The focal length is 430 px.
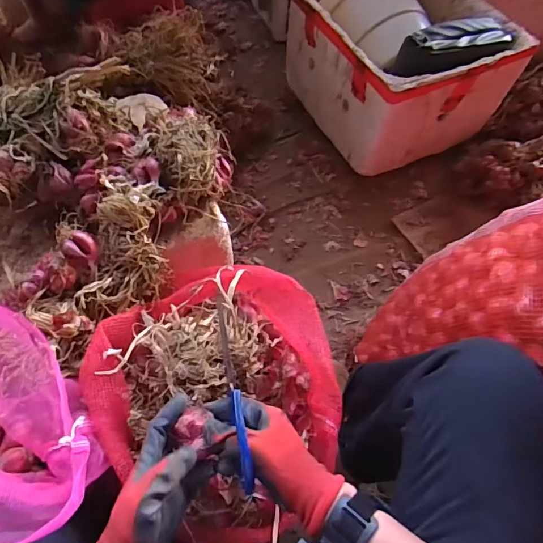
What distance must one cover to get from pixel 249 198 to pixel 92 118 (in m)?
0.531

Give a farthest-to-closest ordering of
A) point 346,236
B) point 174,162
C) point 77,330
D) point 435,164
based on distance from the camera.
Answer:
point 435,164 → point 346,236 → point 174,162 → point 77,330

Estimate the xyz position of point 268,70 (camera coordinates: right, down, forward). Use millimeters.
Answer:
(-11, -737, 1550)

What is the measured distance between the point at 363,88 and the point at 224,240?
1.860ft

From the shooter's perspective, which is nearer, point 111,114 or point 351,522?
point 351,522

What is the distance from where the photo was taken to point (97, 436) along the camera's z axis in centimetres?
50.0

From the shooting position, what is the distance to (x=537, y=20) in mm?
1244

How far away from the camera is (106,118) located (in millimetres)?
734

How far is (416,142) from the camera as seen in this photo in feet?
3.811

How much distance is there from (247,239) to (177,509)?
2.437 feet

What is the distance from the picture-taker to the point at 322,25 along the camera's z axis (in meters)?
1.072

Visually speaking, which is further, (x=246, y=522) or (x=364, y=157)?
(x=364, y=157)

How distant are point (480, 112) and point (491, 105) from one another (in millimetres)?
35

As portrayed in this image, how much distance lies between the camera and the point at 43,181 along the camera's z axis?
659 mm

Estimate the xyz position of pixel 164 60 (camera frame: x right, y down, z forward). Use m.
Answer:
(-0.232, -0.457, 0.898)

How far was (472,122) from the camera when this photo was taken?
123.3cm

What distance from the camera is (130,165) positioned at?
66.3 cm

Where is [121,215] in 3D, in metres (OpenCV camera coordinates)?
(-0.217, -0.081, 0.596)

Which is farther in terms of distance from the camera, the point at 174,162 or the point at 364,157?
the point at 364,157

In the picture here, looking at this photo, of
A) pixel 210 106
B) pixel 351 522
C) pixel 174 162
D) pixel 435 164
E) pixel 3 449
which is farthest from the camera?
pixel 435 164

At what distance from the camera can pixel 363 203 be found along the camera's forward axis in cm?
121.9

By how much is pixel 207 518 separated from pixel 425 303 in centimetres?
46.3

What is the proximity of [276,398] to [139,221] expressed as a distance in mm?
315
